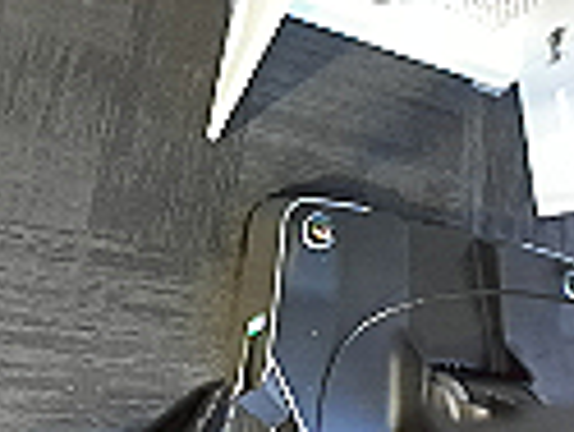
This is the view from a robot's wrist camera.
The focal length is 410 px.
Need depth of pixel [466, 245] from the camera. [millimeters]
About 793 mm from the camera.
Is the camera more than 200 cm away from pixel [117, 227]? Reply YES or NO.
NO
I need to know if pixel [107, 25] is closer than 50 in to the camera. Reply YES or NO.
YES
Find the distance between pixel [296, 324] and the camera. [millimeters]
The camera is 584 mm from pixel [296, 324].
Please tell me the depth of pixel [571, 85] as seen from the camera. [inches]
That's 40.5 in.
